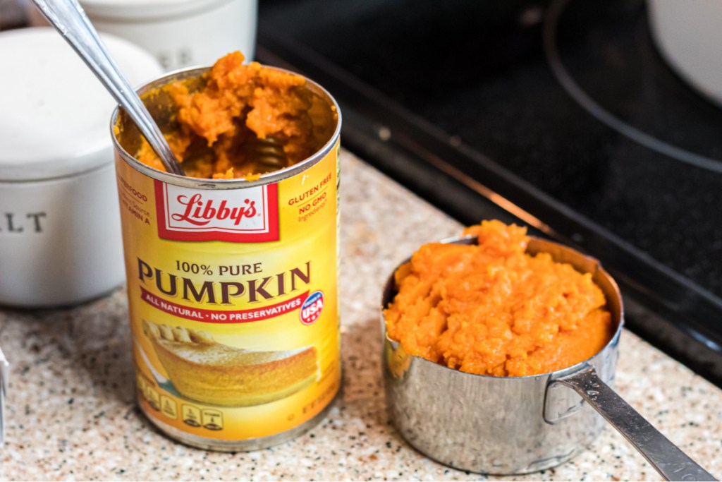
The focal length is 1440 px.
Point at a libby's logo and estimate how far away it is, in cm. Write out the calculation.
Pixel: (218, 213)
Edges: (157, 212), (277, 216)
Apparent span = √((277 − 157)² + (216 − 212)²) = 120 px
True span ≈ 4.0 cm
Depth = focal length × true span / apparent span = 1440 × 4.0 / 120 = 48.0 cm
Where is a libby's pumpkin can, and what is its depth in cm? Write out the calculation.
Pixel: (233, 287)
Edges: (207, 70), (242, 449)
Apparent span = √((242 − 207)² + (449 − 70)²) = 381 px
True span ≈ 13.2 cm
Depth = focal length × true span / apparent span = 1440 × 13.2 / 381 = 49.9 cm
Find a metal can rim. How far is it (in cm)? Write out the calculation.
Pixel: (224, 182)
Edges: (114, 141), (337, 139)
Apparent span = √((337 − 114)² + (141 − 139)²) = 223 px
True span ≈ 7.3 cm
Depth = focal length × true span / apparent span = 1440 × 7.3 / 223 = 47.1 cm
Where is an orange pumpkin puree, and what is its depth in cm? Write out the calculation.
Pixel: (497, 307)
Edges: (397, 294), (609, 320)
Apparent span = √((609 − 397)² + (320 − 294)²) = 214 px
True span ≈ 7.7 cm
Depth = focal length × true span / apparent span = 1440 × 7.7 / 214 = 51.8 cm
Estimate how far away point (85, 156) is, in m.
0.546
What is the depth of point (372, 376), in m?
0.575
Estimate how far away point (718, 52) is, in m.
0.680
